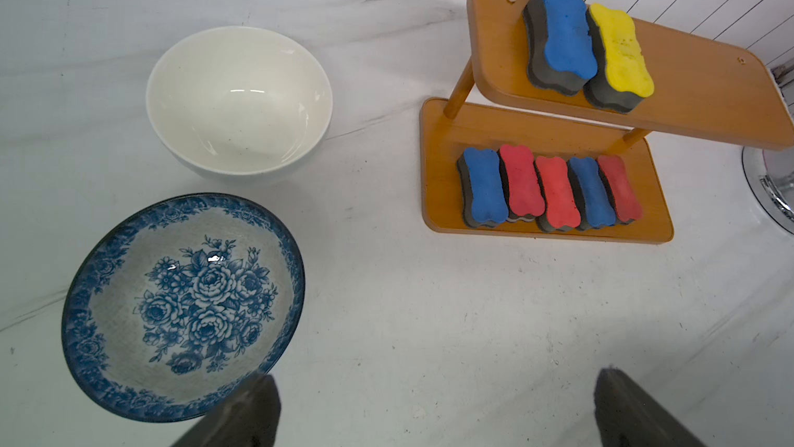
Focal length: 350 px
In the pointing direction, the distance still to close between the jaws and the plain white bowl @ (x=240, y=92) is 24 cm.
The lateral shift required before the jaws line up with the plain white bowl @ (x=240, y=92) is 16 cm left.
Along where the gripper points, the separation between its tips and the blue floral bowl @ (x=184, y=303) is 12 cm.
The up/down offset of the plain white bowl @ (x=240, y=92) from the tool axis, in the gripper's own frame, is 2 cm up.
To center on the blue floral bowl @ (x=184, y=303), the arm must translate left.
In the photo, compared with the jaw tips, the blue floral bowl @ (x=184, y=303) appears higher.
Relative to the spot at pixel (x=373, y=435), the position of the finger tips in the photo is higher.
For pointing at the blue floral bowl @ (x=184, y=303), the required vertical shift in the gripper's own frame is down.
